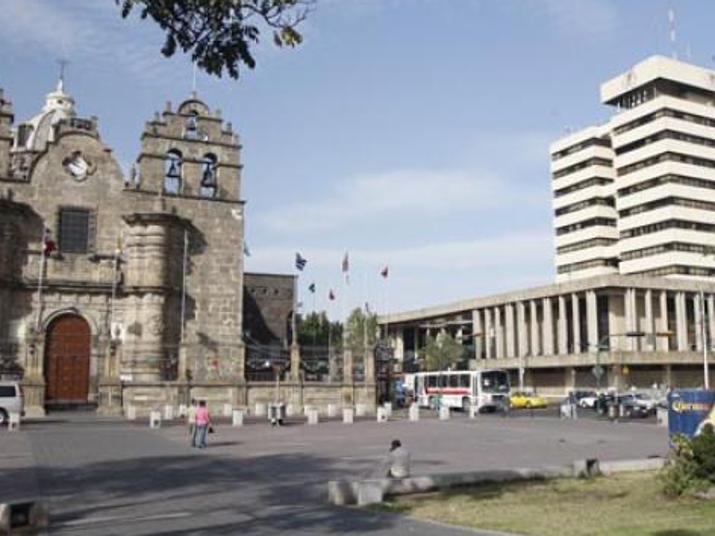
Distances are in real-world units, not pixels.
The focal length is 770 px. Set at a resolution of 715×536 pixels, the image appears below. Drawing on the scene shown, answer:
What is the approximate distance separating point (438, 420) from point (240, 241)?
16.7 metres

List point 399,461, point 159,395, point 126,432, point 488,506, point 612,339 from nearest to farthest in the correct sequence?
point 488,506 < point 399,461 < point 126,432 < point 159,395 < point 612,339

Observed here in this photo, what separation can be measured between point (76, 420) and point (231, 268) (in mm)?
13541

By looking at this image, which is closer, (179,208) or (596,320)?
(179,208)

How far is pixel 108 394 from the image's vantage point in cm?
3970

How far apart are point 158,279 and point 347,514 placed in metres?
33.8

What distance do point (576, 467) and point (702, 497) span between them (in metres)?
3.68

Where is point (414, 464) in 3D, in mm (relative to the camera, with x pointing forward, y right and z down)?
(18785, 1418, 4831)

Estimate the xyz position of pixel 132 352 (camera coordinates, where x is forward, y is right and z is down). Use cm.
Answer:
(4301, -1215, 459)

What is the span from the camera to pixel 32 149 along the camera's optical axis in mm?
57547

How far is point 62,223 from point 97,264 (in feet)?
9.74

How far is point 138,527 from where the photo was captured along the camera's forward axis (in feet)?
36.7

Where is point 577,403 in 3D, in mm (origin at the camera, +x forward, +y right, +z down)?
(56556, 16658, 10242)

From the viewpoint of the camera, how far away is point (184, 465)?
1906cm

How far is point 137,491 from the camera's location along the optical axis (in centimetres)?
1477

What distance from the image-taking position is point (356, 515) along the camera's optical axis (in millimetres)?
11658

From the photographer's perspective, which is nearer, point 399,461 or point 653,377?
point 399,461

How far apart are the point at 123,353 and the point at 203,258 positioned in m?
7.15

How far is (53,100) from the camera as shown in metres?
64.4

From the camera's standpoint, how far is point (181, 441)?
26275mm

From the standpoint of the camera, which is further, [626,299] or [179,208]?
[626,299]

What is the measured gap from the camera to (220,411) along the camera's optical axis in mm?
40552

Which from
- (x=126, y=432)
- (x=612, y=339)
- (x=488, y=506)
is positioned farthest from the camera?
(x=612, y=339)
